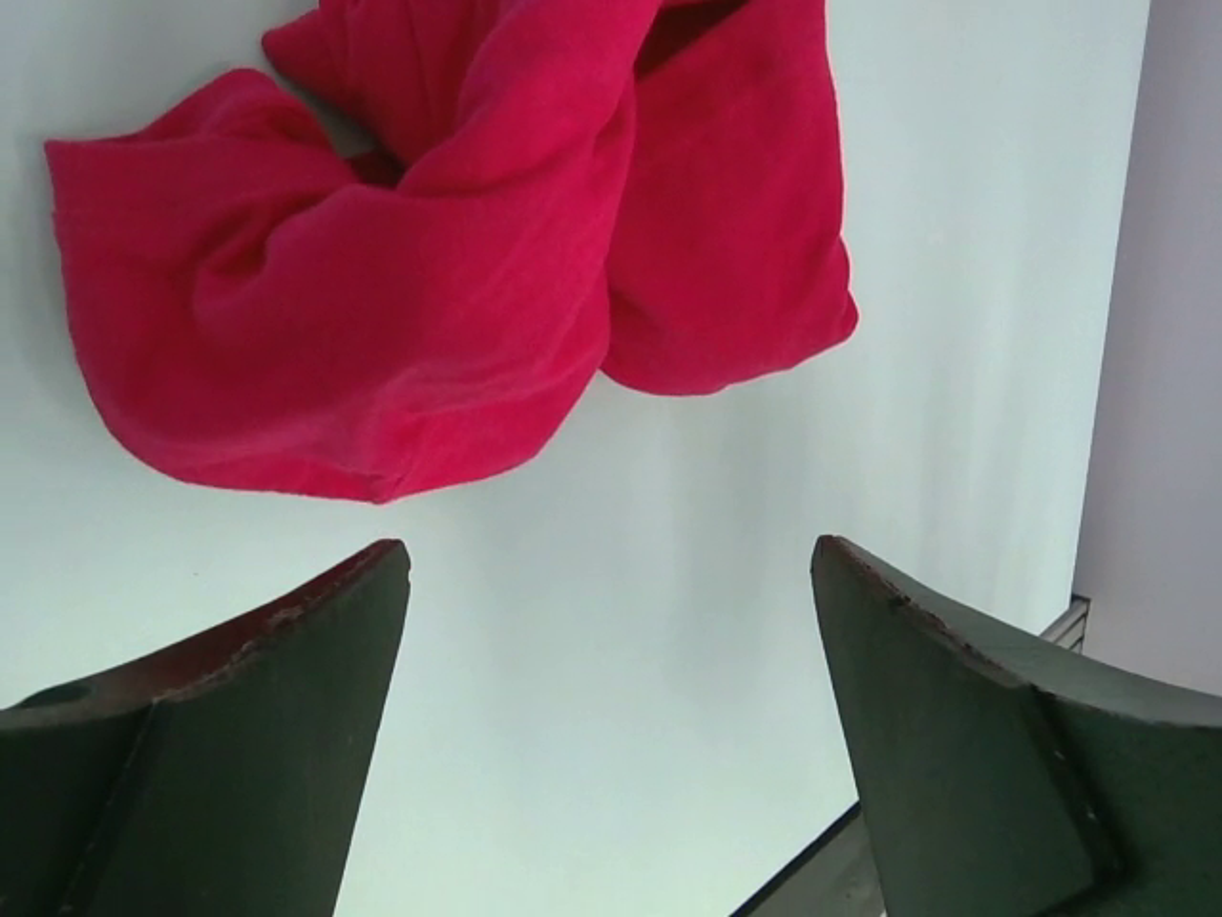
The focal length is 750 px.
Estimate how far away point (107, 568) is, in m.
0.20
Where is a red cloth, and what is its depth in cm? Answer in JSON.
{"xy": [298, 319], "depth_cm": 16.4}
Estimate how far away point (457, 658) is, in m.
0.28
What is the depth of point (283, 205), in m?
0.18
